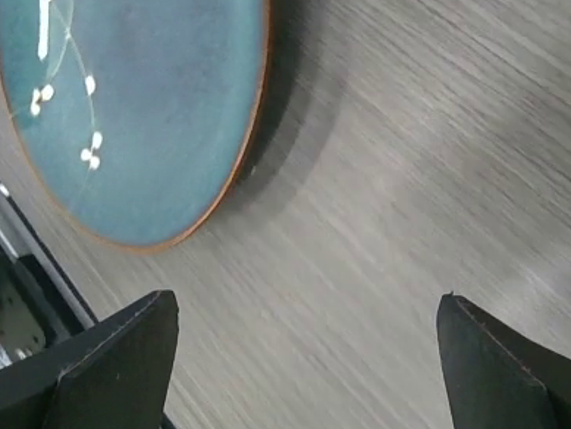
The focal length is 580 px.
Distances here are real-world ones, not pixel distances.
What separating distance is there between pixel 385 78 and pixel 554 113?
2.49 inches

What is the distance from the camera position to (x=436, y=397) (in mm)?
223

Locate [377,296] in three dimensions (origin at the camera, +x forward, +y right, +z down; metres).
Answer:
(0.234, 0.038, 0.034)

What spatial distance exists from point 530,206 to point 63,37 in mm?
274

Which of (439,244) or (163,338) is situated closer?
(163,338)

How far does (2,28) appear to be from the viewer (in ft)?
1.12

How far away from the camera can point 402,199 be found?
21.9 cm

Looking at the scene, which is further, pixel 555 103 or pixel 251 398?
pixel 251 398

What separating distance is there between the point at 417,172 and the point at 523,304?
6.0 centimetres

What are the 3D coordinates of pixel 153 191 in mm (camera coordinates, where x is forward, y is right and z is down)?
(295, -66, -11)

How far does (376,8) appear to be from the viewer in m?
0.21

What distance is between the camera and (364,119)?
0.22m

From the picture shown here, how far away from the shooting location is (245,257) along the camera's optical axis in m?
0.28

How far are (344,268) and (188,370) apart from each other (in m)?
0.14

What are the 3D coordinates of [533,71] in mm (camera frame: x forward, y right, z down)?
(179, 79, -45)

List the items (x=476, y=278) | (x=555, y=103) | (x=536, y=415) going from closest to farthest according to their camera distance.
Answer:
(x=536, y=415), (x=555, y=103), (x=476, y=278)

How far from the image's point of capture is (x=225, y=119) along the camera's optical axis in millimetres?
257

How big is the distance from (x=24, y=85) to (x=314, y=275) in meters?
0.21

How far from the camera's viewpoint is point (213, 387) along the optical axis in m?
0.32

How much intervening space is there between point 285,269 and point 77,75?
0.17 meters

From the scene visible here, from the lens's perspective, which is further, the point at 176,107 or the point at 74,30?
the point at 74,30

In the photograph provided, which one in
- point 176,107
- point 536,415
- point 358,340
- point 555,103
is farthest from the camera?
point 176,107

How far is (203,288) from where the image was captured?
30.7cm
